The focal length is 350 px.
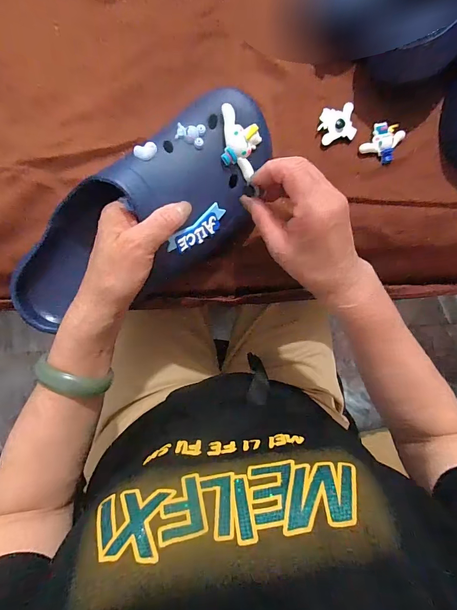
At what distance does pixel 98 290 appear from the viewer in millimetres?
273

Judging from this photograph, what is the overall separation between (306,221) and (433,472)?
0.238m

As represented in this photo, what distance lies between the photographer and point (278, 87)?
379mm

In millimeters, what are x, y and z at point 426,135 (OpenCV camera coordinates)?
(233, -200, 411)

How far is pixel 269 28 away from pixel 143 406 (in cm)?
45.0

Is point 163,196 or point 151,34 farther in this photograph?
point 151,34

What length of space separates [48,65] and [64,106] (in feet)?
0.151

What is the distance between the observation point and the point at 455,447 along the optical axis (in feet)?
0.999

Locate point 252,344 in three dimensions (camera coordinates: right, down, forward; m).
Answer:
(0.036, 0.059, 0.519)

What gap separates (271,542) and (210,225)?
0.244 m

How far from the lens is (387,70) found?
390 mm

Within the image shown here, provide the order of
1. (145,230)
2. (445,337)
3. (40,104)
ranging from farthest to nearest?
(445,337) → (40,104) → (145,230)

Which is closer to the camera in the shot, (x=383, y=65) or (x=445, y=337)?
(x=383, y=65)

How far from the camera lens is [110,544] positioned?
0.214 meters

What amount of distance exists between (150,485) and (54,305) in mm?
192

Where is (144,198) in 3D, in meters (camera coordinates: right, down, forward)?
(-0.067, -0.085, 0.278)

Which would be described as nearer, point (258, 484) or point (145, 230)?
point (258, 484)

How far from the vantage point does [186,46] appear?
0.371 metres

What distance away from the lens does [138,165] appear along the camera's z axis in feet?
0.940

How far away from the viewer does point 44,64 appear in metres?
0.360

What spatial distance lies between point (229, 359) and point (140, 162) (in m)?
0.329

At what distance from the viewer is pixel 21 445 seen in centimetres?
29.5

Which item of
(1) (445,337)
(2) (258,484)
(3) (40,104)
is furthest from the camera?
(1) (445,337)
